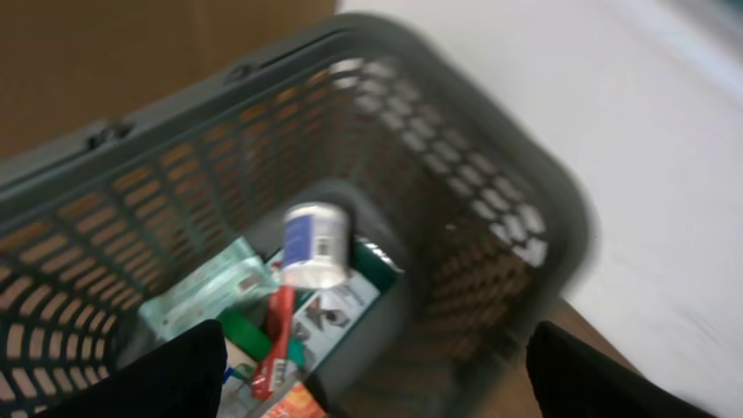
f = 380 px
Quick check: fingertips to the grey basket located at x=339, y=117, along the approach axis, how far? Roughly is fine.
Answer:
37 cm
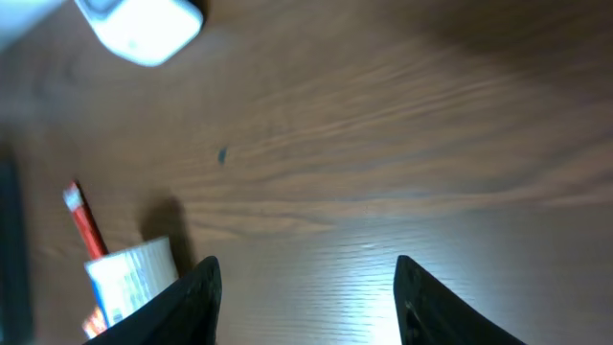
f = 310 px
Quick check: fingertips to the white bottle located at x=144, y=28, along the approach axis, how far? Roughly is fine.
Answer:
24 cm
